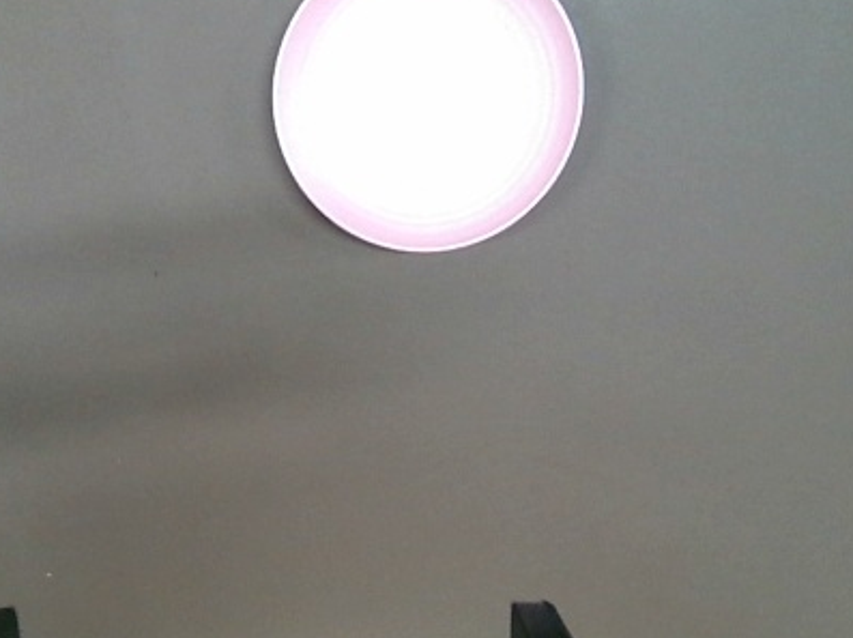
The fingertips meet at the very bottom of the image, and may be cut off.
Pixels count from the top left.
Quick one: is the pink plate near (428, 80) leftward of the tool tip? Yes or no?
No
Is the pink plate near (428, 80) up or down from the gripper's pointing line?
up
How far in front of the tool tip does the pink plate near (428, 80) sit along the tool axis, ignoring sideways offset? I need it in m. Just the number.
0.393
